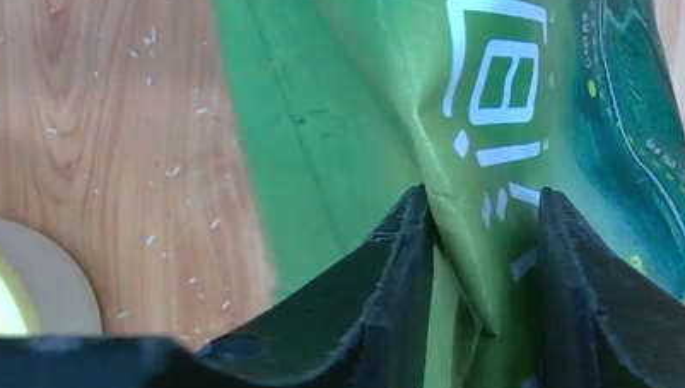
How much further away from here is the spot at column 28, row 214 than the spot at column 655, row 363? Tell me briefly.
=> About 0.323 metres further away.
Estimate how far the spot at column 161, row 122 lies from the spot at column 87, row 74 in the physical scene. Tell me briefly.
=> My estimate is 0.042 metres.
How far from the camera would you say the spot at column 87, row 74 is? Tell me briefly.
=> Somewhere near 0.368 metres.
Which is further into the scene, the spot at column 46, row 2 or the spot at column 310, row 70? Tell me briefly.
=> My answer is the spot at column 46, row 2.
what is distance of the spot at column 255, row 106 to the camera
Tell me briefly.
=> It's about 0.187 metres away.
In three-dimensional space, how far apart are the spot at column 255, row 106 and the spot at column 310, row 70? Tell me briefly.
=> That's roughly 0.024 metres.
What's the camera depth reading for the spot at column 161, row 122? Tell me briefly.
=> Somewhere near 0.361 metres.
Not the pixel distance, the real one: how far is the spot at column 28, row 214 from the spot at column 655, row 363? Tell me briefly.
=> 0.369 metres
